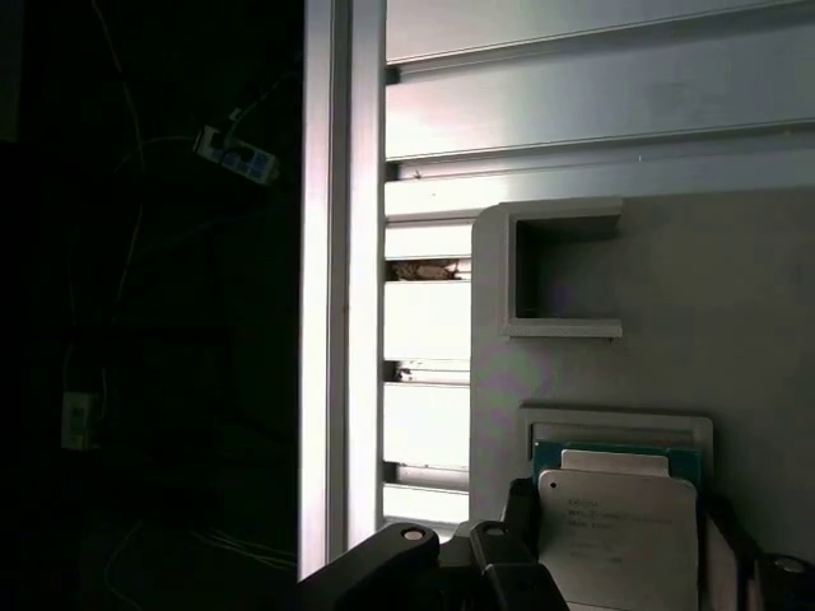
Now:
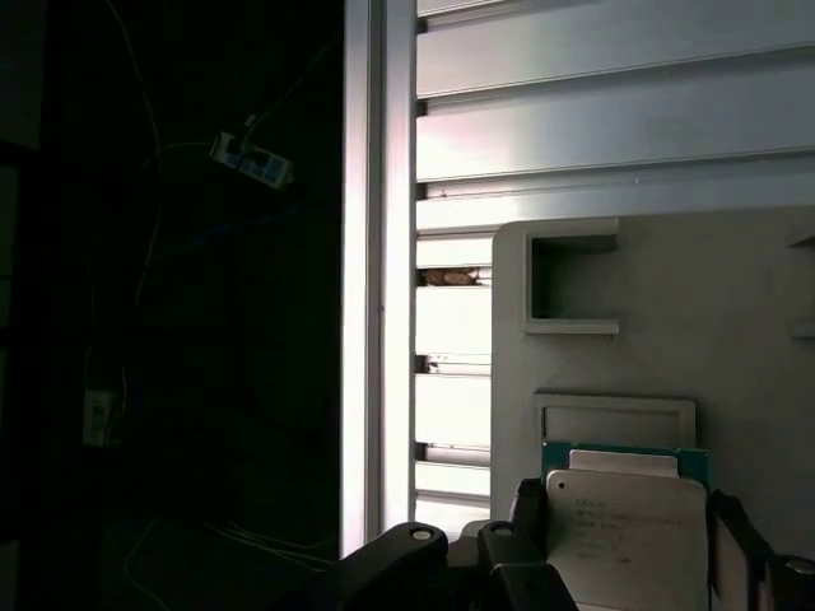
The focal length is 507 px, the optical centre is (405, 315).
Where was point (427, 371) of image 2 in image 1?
[398, 379]
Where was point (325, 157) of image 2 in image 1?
hidden
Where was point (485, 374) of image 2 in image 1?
[464, 384]
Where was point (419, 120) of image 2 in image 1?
[389, 89]
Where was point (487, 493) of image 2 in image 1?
[464, 519]
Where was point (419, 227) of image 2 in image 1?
[389, 212]
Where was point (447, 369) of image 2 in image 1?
[421, 377]
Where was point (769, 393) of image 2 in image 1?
[801, 409]
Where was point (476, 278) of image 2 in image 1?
[455, 271]
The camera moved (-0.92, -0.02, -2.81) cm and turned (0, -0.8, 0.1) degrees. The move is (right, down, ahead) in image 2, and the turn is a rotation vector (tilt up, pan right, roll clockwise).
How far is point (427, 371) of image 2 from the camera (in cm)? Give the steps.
In image 1: (398, 379)
Lens distortion: small
With the camera's turn undone = (398, 379) rotated by (0, 0.8, -0.1) degrees = (405, 379)
Disparity in x = 405 - 427 = -22 px
Pixels from centre = 405 - 405 = 0 px
Depth = (focal length * move right - pixels from centre * move ahead) / disparity = (507 * (-0.92) - 0 * (-2.81)) / (-22) = (-466.44 - 0) / (-22) = -466.44 / (-22) = 21.2 cm
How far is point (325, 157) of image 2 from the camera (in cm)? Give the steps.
In image 1: hidden, so can't triangulate
Depth ≈ 109.0 cm
